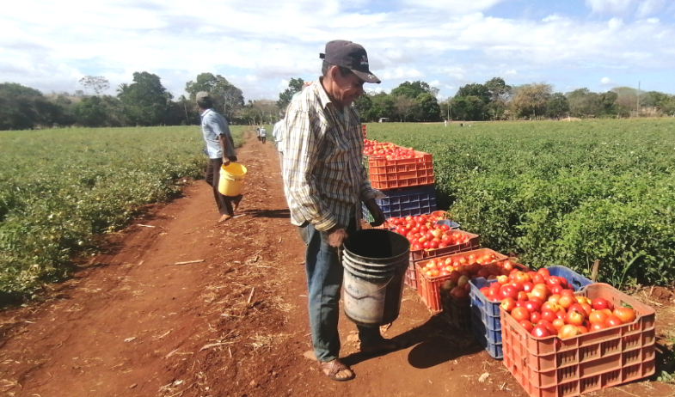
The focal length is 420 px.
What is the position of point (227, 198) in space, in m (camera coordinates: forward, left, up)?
(8.15, 2.15, 0.01)

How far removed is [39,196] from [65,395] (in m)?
7.63

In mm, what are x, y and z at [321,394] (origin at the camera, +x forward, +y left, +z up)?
(3162, 124, -1488)

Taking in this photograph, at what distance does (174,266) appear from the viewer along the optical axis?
19.4 ft

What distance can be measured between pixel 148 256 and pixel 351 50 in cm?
508

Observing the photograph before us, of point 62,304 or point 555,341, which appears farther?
point 62,304

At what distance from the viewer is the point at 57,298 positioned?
496cm

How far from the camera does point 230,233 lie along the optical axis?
7.38m

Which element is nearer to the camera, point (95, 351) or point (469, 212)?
point (95, 351)

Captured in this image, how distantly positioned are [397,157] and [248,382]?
5.26 meters

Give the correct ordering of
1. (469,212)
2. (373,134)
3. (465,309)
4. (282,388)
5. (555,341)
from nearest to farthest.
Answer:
(555,341) → (282,388) → (465,309) → (469,212) → (373,134)

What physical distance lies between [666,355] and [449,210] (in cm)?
420

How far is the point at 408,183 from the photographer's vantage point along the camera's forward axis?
284 inches

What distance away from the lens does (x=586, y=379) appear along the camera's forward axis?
9.30 feet

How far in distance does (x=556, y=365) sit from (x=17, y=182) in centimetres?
1232

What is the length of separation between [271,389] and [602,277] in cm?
361

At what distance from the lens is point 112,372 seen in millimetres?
3504

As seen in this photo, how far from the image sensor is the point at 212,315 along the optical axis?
443 cm

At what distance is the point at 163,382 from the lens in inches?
131

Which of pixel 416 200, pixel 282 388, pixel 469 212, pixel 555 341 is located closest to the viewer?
pixel 555 341

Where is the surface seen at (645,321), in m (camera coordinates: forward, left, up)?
(2.84, -2.10, -0.84)

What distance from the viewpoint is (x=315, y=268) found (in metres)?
3.18
